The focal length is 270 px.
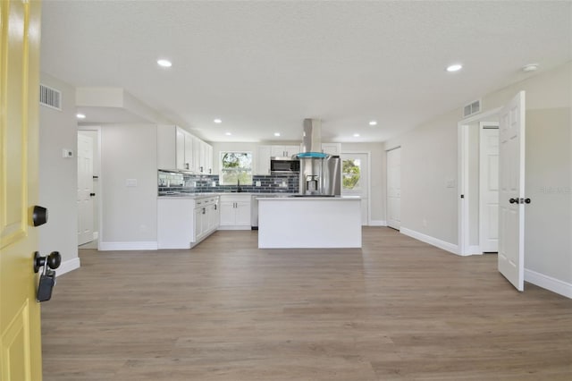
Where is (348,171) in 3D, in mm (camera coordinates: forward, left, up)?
(7797, -1795, 555)

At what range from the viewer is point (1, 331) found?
555mm

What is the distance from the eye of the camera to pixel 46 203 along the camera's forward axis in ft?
10.5

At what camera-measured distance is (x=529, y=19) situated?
2092mm

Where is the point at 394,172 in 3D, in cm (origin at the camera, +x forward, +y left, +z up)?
(726, -292, 49)

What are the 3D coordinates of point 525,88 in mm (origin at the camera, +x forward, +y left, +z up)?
(3230, -2862, 1225)

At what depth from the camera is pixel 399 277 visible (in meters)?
3.23

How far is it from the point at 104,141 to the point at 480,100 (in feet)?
19.5

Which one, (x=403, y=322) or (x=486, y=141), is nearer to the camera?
(x=403, y=322)

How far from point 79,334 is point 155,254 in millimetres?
2458

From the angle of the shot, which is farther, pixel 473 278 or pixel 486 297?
pixel 473 278

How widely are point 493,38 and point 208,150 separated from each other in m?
6.05

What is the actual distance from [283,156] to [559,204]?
538cm

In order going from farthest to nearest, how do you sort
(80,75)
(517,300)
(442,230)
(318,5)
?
1. (442,230)
2. (80,75)
3. (517,300)
4. (318,5)

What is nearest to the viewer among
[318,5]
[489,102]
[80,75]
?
[318,5]

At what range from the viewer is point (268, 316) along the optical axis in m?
2.27

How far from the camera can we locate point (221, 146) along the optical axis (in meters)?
7.54

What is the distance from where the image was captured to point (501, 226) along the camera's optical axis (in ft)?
11.0

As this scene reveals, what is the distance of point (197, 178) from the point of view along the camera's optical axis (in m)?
6.98

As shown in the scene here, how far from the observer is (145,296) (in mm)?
2686

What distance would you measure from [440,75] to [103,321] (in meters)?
4.14

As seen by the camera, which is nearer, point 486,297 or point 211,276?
point 486,297

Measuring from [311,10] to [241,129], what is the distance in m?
4.16
